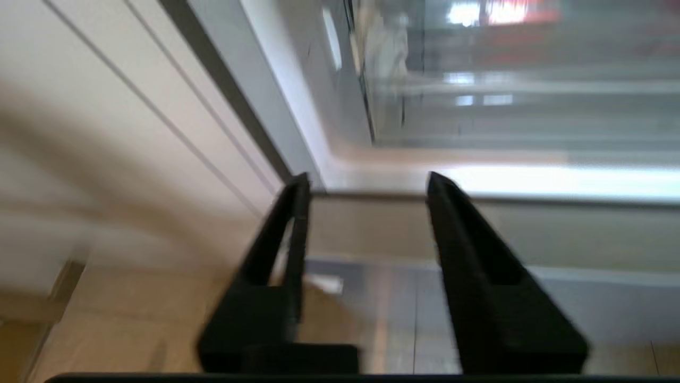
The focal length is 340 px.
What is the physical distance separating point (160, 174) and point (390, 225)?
0.286 m

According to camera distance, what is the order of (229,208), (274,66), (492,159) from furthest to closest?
(229,208)
(492,159)
(274,66)

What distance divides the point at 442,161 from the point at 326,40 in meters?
0.145

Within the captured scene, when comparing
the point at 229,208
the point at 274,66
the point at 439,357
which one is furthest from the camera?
the point at 439,357

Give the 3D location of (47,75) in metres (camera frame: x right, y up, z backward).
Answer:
(-0.223, 0.087, -0.262)

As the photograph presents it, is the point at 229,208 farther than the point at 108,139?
Yes

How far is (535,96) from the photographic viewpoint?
280mm

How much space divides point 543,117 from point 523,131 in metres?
0.018

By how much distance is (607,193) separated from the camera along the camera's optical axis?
298mm

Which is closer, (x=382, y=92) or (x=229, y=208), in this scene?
(x=382, y=92)

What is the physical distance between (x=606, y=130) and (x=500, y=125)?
80mm

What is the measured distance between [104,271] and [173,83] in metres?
1.307

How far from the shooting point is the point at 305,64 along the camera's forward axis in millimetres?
219

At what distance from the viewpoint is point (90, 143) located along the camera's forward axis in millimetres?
362

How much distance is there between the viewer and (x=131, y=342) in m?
1.144

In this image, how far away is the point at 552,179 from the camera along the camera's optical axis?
29.5cm

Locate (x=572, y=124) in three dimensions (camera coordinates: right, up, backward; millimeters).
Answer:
(188, 53, -278)

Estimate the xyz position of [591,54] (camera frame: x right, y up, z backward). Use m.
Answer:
(0.187, 0.101, -0.256)

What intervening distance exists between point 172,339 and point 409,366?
2.489ft

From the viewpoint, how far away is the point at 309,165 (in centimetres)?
32.2

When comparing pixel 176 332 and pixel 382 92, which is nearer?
pixel 382 92

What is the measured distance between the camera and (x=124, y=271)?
1.247 m

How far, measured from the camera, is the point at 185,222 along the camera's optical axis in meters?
0.608
